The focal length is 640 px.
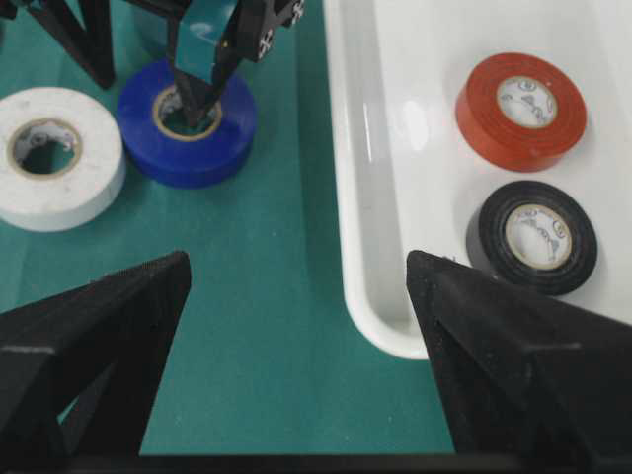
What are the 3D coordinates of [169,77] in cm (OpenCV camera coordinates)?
(-7.8, -9.2, 34.5)

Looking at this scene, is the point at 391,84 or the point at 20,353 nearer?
the point at 20,353

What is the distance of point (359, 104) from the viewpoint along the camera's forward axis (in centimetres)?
37.0

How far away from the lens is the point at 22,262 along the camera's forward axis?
0.31m

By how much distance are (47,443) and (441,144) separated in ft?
1.03

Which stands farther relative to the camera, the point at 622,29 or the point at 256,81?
the point at 622,29

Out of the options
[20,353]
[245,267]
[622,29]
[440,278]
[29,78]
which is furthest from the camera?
[622,29]

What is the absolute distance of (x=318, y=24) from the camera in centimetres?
39.7

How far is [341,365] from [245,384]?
0.154ft

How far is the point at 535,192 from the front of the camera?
0.34m

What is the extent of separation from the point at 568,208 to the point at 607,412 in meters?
0.28

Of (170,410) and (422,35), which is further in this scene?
(422,35)

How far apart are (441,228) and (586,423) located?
0.906ft

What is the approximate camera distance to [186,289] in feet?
0.50

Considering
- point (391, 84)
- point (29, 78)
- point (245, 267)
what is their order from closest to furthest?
1. point (245, 267)
2. point (29, 78)
3. point (391, 84)

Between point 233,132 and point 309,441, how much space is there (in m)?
0.16

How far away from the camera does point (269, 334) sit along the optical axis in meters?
0.31

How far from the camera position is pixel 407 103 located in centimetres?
38.0

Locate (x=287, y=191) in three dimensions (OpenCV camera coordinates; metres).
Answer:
(-0.014, -0.030, 0.346)

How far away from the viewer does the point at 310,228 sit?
1.109ft

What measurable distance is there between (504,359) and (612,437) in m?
0.02

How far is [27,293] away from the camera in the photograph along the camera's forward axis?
30.4cm

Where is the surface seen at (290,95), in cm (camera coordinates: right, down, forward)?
(-1.3, -8.8, 37.2)
